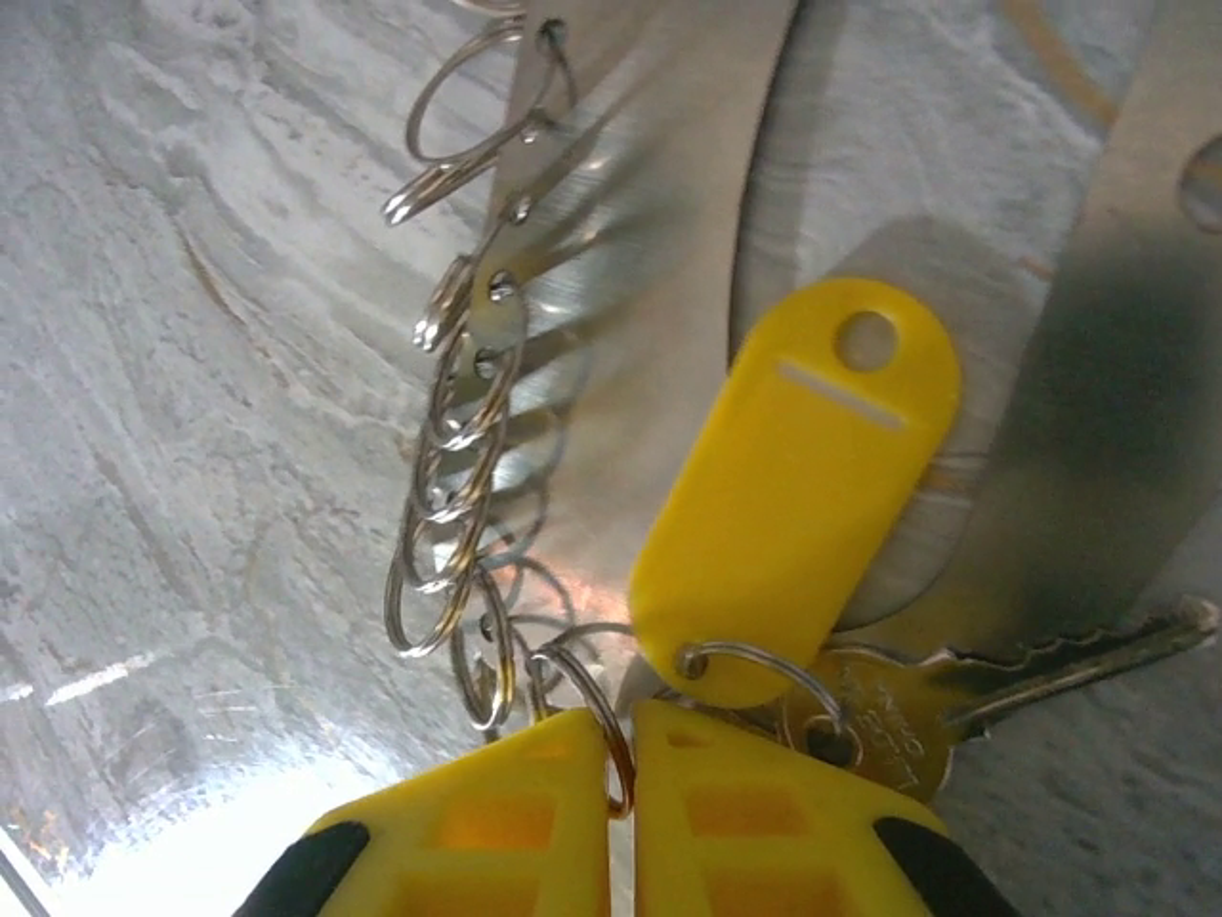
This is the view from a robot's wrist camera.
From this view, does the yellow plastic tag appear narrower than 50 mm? yes
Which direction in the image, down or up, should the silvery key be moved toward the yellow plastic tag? up
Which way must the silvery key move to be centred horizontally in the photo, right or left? left
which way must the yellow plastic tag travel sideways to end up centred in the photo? left
